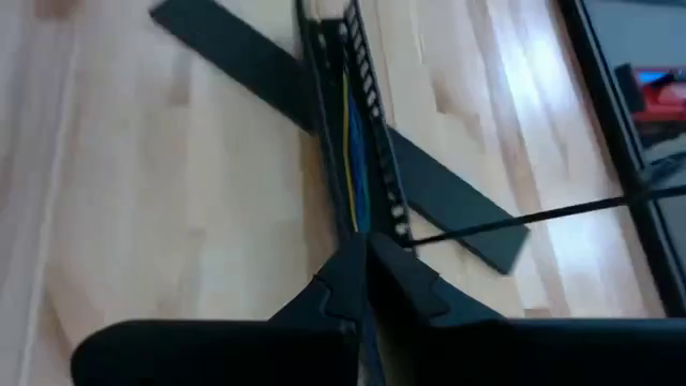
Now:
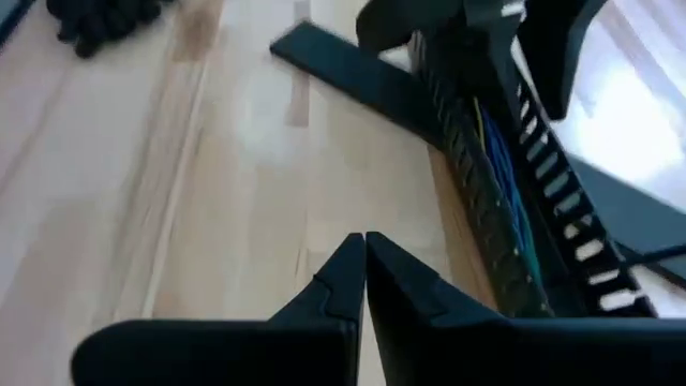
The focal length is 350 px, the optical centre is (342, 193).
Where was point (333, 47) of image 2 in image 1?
[217, 17]
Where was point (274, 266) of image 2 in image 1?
[155, 240]
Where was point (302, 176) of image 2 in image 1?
[182, 156]
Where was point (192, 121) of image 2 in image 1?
[65, 94]
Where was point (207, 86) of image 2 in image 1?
[80, 53]
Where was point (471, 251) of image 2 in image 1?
[323, 224]
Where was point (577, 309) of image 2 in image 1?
hidden
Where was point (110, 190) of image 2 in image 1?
out of view
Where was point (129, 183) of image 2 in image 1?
out of view
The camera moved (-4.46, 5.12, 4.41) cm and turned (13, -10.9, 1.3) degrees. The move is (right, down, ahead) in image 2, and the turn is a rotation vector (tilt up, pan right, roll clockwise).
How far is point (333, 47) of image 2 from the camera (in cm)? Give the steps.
Match in image 1: (217, 17)
Lens distortion: small
With the camera's turn undone = (217, 17) rotated by (-13, 10.9, -1.3) degrees = (292, 115)
Disparity in y = 115 − 47 = 68 px
Pixels from centre = 115 − 193 = -78 px
Depth = (focal length × move down − pixels from centre × move ahead) / disparity = (350 × 5.12 − (-78) × 4.41) / 68 = (1792 − (-343.98)) / 68 = 2135.98 / 68 = 31.4 cm
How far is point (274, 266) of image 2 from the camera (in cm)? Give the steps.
Match in image 1: (155, 240)
Lens distortion: small
With the camera's turn undone = (155, 240) rotated by (-13, 10.9, -1.3) degrees = (228, 321)
Disparity in y = 321 − 266 = 55 px
Pixels from centre = 321 − 193 = 128 px
Depth = (focal length × move down − pixels from centre × move ahead) / disparity = (350 × 5.12 − 128 × 4.41) / 55 = (1792 − 564.48) / 55 = 1227.52 / 55 = 22.3 cm
